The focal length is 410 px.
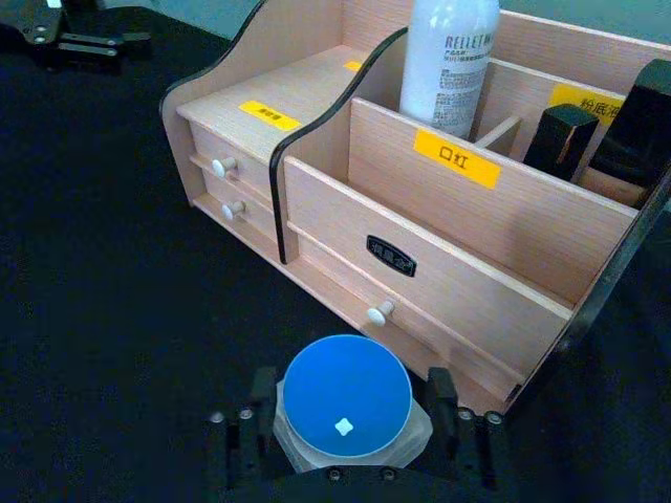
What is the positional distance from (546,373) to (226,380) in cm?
16.2

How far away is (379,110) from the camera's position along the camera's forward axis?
23.6cm

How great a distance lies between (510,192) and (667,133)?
64mm

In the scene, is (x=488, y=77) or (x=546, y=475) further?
(x=488, y=77)

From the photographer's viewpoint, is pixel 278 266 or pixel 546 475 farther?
pixel 278 266

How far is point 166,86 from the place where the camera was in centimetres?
50.1

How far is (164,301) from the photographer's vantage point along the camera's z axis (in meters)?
0.272

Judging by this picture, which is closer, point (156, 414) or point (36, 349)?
point (156, 414)

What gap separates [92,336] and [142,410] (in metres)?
0.064

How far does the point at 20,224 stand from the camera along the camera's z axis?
0.324 meters

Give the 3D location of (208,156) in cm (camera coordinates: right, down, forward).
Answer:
(-9.0, -6.9, 29.8)

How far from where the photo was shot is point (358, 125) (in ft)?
0.830

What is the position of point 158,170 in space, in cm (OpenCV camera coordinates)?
(-15.9, -7.4, 37.5)

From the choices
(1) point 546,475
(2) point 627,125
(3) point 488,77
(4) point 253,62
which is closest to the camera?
(2) point 627,125

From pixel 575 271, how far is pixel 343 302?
0.424ft

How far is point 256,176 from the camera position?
265mm

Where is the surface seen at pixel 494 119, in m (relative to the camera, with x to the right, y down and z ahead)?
(0.100, -0.081, 0.253)

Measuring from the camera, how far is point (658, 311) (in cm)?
26.1

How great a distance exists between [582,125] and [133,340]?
27.0cm

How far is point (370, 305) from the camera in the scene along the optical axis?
0.255 m

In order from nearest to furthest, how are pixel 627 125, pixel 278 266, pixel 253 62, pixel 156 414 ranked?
pixel 627 125 → pixel 156 414 → pixel 278 266 → pixel 253 62

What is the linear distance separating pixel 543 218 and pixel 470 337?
6.8cm

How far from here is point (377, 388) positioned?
0.170 meters
